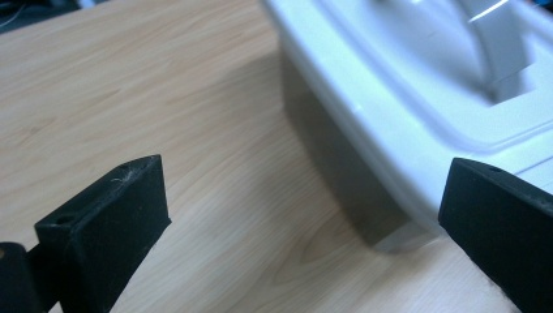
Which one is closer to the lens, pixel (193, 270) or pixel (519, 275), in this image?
pixel (519, 275)
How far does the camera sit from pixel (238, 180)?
26.9 cm
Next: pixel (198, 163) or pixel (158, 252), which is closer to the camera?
pixel (158, 252)
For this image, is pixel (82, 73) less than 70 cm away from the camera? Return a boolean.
true
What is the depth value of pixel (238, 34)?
39.0 cm
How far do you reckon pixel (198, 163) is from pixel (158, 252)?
8.8 cm
